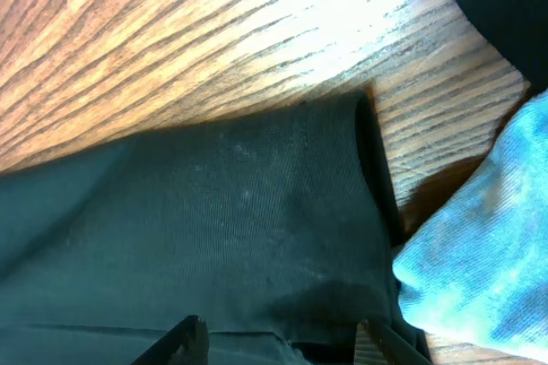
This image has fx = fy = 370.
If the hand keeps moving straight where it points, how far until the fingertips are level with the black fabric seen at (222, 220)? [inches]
Only counting the approach direction, the black fabric seen at (222, 220) is forward of the fingertip plane by 2.9 inches.
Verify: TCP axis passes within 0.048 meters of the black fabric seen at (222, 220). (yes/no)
Yes
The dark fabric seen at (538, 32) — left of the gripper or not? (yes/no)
No
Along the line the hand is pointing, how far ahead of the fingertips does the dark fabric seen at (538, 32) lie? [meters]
Measured along the approach axis, the fingertips are short of the dark fabric seen at (538, 32) by 0.032 meters.
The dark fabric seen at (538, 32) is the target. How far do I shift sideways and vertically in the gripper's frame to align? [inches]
The alignment correction needed for the dark fabric seen at (538, 32) in the tool frame is 2.6 inches to the right and 2.8 inches up.
